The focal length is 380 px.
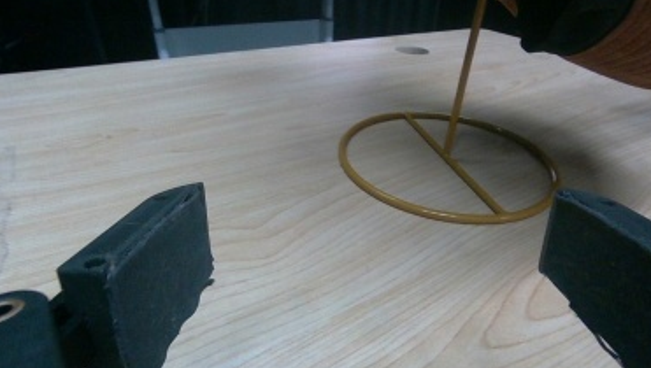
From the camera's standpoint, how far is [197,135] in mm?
311

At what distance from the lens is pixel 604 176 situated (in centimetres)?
27.1

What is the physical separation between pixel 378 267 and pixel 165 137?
208mm

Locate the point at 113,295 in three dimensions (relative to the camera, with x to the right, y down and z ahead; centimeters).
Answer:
(-3.4, 1.8, 6.2)

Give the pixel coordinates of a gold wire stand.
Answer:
[450, 167]

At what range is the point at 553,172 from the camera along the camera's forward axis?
10.60 inches

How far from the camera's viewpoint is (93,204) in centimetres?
23.2

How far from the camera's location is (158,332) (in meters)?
0.074

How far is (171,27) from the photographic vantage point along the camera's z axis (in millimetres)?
1662

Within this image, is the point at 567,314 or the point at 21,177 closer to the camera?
the point at 567,314

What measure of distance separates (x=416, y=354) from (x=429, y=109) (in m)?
0.271

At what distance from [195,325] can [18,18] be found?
1.829 m

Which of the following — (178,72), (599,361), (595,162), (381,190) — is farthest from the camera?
(178,72)

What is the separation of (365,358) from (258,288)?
5.9 centimetres

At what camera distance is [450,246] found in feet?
0.670

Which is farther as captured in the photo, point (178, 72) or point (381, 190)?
point (178, 72)

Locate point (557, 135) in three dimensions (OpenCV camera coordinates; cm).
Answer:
(20.7, -4.3, 33.0)

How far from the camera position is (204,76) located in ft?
1.428
